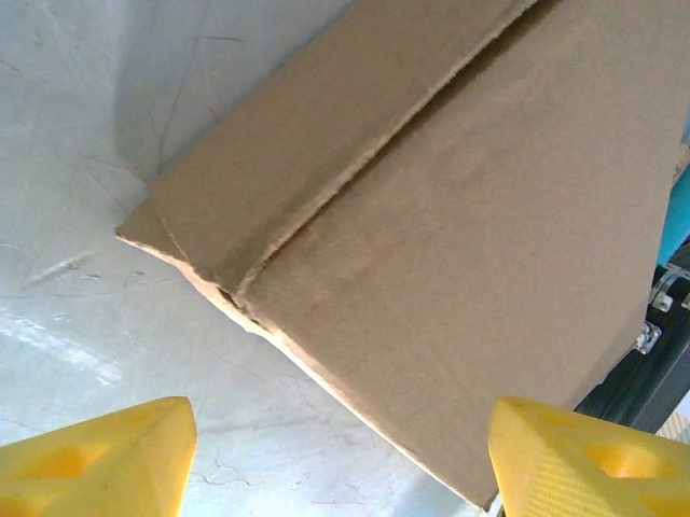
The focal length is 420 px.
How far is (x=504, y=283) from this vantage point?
5.56 inches

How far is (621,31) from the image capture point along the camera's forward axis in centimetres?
11.2

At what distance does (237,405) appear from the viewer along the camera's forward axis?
178 millimetres

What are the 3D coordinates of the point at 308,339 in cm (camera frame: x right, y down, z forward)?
(-0.7, 1.8, 9.8)

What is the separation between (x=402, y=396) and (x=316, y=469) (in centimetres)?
13.4

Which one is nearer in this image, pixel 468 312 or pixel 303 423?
pixel 468 312

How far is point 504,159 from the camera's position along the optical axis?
10.9 centimetres

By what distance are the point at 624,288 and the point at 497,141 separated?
0.572ft

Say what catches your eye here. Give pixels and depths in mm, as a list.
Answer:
- paper box [453,215]: 108 mm

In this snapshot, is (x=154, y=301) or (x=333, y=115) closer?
(x=333, y=115)

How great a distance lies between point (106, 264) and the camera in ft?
0.389

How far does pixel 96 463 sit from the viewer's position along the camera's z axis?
6.3 cm

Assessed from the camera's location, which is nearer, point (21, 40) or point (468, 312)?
point (21, 40)

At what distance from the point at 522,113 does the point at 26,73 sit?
11.3cm

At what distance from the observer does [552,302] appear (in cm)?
17.5

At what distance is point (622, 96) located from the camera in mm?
129

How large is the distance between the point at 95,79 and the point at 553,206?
0.134 m

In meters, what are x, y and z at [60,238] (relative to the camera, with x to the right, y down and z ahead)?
(-0.072, -0.006, 0.109)
